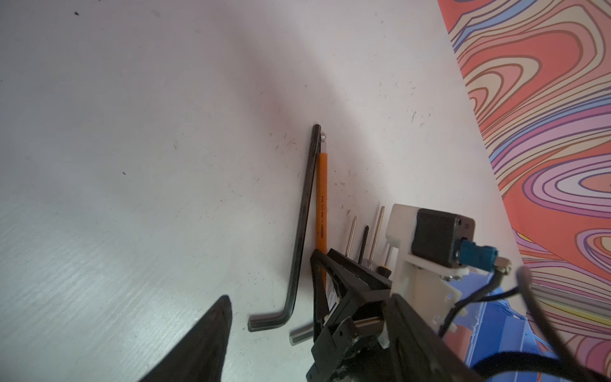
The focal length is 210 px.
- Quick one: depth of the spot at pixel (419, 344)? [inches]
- 2.7 inches
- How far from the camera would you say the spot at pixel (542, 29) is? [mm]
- 375 millimeters
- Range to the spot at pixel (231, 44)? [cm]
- 19.6 centimeters
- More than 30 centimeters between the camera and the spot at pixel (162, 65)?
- No
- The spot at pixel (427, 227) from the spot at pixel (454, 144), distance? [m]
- 0.378 meters
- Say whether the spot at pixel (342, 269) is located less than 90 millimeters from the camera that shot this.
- No
